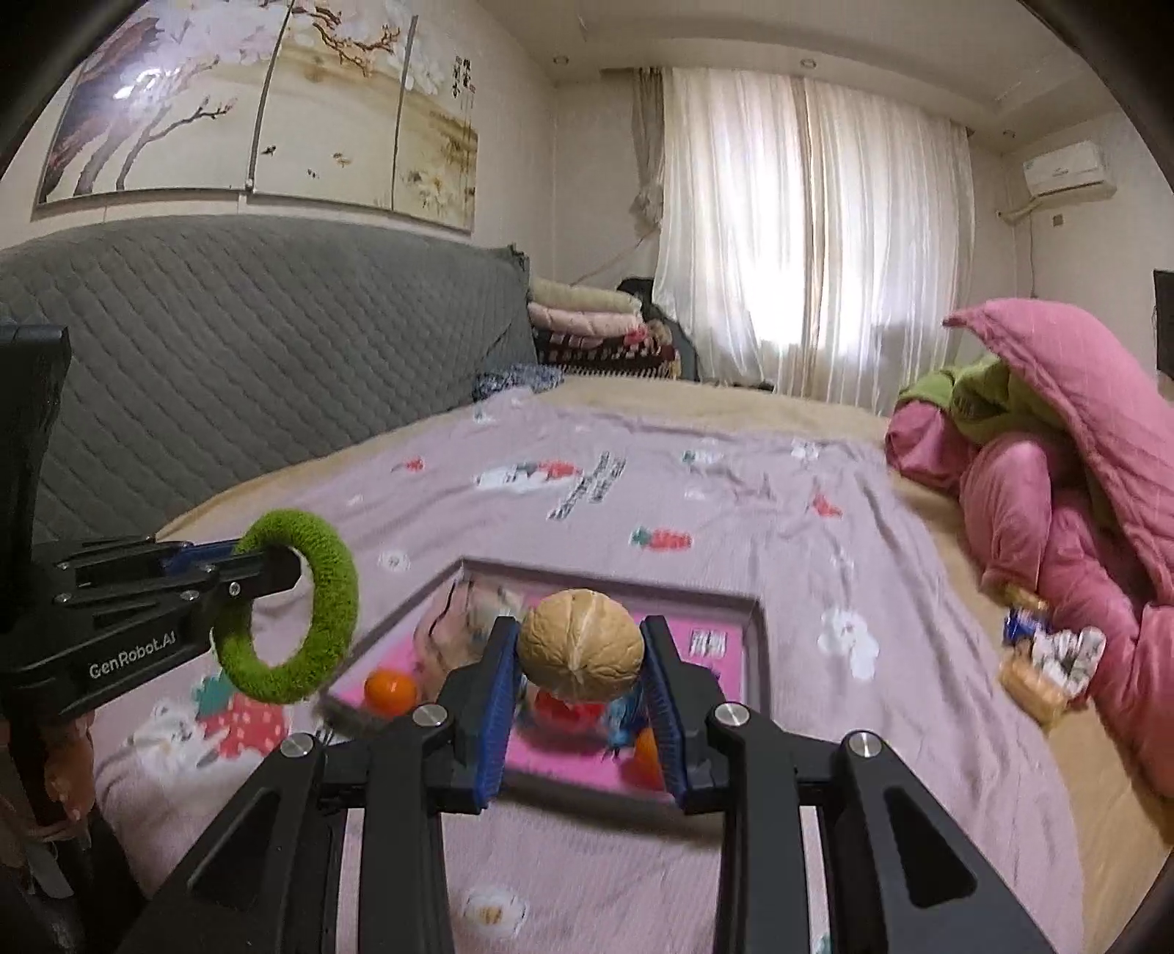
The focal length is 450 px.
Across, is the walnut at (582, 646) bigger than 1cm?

Yes.

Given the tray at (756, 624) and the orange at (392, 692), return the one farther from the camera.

It's the tray.

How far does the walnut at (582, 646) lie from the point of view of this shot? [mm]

Around 98mm.

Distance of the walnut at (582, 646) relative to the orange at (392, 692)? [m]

Around 0.239m, point to point.

